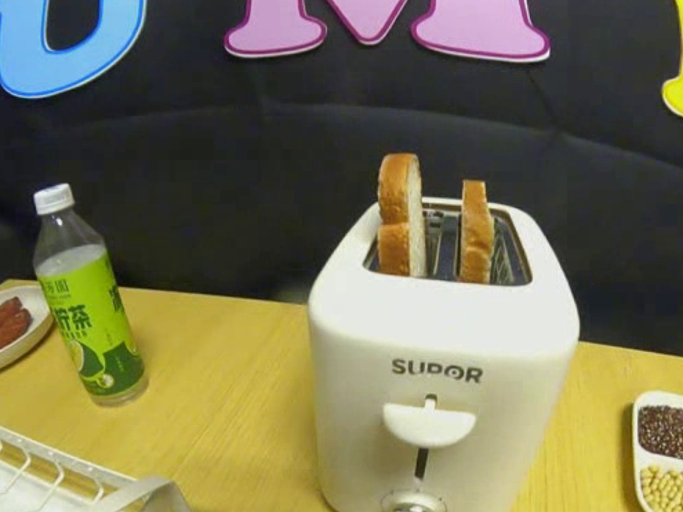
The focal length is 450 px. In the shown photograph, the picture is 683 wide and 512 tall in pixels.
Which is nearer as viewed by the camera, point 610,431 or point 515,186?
point 610,431

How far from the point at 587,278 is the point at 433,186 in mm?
226

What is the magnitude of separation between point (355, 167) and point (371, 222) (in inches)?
9.01

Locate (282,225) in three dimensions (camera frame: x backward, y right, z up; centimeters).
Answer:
(-54.7, -7.1, 4.4)

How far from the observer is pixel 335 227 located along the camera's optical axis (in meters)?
0.537

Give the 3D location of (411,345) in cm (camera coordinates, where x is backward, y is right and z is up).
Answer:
(-16.8, 2.7, -3.9)

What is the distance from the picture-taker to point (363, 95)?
1.530ft

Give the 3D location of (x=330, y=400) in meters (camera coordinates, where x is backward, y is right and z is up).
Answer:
(-0.193, -0.005, -0.074)

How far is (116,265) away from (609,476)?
66.9 centimetres

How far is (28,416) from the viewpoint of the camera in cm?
32.3

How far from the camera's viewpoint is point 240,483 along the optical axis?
26.0 cm

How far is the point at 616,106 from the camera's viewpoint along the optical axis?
0.414 meters

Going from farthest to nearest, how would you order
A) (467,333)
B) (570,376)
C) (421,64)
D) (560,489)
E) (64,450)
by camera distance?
(421,64), (570,376), (64,450), (560,489), (467,333)

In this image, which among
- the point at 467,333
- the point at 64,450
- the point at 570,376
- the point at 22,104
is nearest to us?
the point at 467,333

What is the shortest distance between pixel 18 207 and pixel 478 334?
2.462 feet

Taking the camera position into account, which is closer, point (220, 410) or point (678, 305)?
point (220, 410)

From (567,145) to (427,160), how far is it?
0.160 m

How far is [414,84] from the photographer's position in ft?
1.484

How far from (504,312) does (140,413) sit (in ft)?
1.025

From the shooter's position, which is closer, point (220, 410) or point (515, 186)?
point (220, 410)

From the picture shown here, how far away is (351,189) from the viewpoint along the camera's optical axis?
514 millimetres

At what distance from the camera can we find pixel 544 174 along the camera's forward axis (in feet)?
1.528

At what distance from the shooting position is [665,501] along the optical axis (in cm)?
20.5
